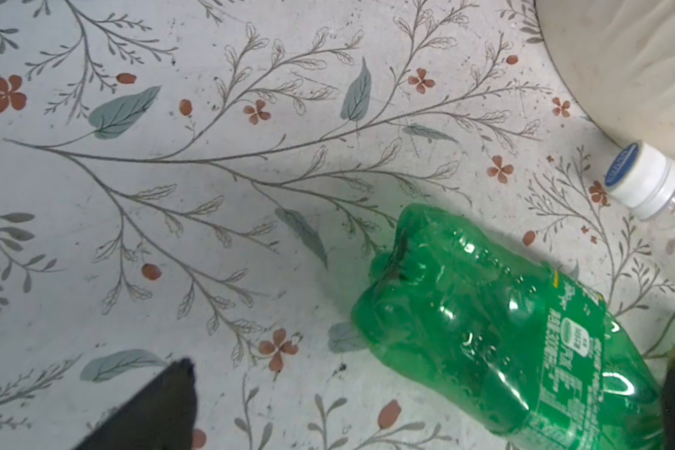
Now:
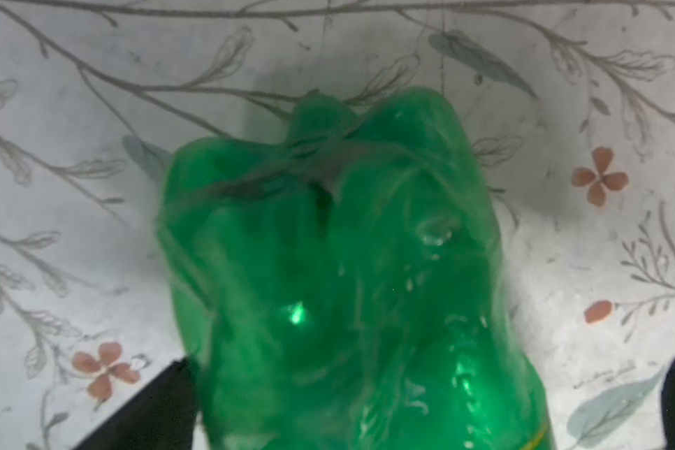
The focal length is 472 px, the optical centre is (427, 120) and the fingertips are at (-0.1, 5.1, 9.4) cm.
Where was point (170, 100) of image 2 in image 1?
[295, 186]
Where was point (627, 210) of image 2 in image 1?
[520, 181]
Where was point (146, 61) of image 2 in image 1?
[281, 171]
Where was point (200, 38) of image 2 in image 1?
[304, 155]
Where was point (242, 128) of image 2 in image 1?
[329, 190]
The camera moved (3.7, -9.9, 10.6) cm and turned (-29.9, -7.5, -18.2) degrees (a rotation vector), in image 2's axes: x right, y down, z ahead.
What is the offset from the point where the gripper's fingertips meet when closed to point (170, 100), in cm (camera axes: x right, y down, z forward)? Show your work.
In image 1: (295, 186)
Lens distortion: small
Corrected for the turn = (295, 186) rotated by (29.9, 7.5, 18.2) degrees = (378, -103)
Shift in x = 378 - 170 = 208 px
Pixels from centre = 378 - 427 = -49 px
Depth = (focal length * move right - pixels from centre * move ahead) / shift = (472 * 3.7 - (-49) * 10.6) / 208 = (1746.4 - (-519.4)) / 208 = 2265.8 / 208 = 10.9 cm
Right of the camera = (x - centre x) * depth / focal length = (170 - 427) * 10.9 / 472 = -5.9 cm
Down from the camera = (y - centre y) * depth / focal length = (100 - 120) * 10.9 / 472 = -0.5 cm
From the fingertips = (right, down, depth) - fingertips = (-5.9, -0.5, 10.9) - (-0.1, 5.1, 9.4) = (-5.8, -5.6, 1.5) cm
Between the fingers? no
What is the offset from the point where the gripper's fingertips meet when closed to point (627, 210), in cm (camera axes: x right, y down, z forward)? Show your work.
In image 1: (520, 181)
Lens distortion: small
Corrected for the turn = (520, 181) rotated by (29.9, 7.5, 18.2) degrees = (609, -33)
Shift in y = -33 - 210 = -243 px
Pixels from centre = -33 - 120 = -153 px
Depth = (focal length * move down - pixels from centre * move ahead) / shift = (472 * (-9.9) - (-153) * 10.6) / (-243) = (-4672.8 - (-1621.8)) / (-243) = -3051 / (-243) = 12.6 cm
Right of the camera ≈ 5.4 cm
Down from the camera ≈ 2.2 cm
From the fingertips = (right, down, depth) - fingertips = (5.4, 2.2, 12.6) - (-0.1, 5.1, 9.4) = (5.5, -2.9, 3.2) cm
Between the fingers? no
